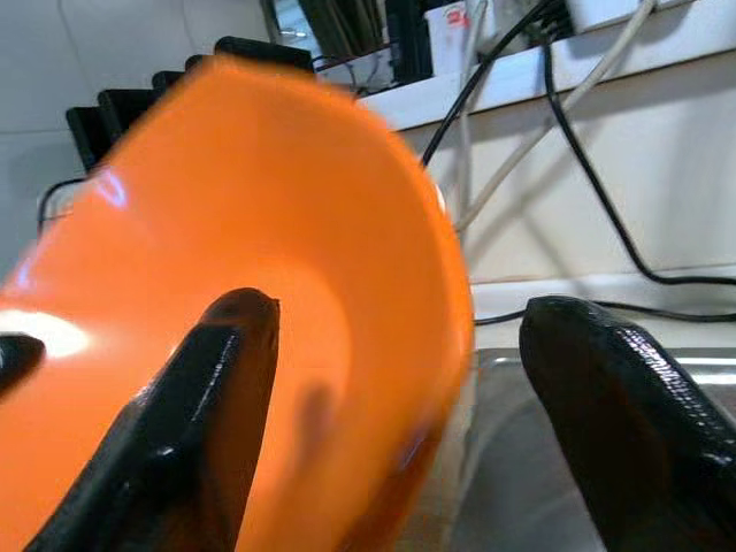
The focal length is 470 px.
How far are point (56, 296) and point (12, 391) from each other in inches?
1.79

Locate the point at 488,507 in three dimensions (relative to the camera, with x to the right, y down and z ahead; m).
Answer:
(0.077, 0.152, 0.291)

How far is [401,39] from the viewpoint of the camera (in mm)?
471

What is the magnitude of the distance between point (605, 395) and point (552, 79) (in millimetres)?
317

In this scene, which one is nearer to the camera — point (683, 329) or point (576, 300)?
point (576, 300)

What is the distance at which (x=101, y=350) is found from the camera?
0.213 m

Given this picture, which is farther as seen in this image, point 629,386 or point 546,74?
point 546,74

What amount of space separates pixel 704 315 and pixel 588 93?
19.2 centimetres

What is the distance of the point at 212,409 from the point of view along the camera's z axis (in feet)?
0.203

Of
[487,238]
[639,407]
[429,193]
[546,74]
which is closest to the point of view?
[639,407]

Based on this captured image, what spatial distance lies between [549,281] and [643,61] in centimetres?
18.7

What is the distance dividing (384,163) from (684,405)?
8.6 cm

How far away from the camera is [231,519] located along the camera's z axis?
0.069 m

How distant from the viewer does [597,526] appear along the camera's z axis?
7.5cm

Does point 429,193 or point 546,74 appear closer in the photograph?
point 429,193

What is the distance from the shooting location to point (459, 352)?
9.7cm

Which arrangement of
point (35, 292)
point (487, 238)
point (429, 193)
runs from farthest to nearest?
point (487, 238) → point (35, 292) → point (429, 193)

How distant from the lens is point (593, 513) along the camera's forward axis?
76 millimetres

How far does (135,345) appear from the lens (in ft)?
0.702

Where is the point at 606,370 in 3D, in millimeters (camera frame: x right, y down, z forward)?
(37, 16, 70)

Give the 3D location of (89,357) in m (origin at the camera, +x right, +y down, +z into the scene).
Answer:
(-0.126, 0.040, 0.210)

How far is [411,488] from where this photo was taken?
0.292ft
